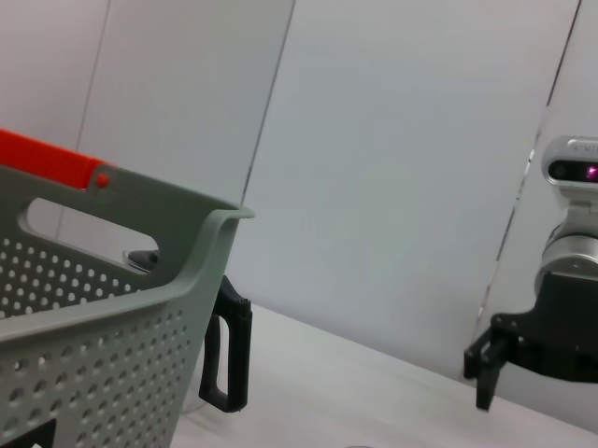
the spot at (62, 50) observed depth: 49 cm
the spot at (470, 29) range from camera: 78 cm
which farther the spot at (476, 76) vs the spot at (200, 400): the spot at (476, 76)
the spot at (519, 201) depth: 77 cm
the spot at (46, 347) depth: 19 cm
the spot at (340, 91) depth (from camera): 84 cm
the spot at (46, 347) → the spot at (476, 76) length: 72 cm
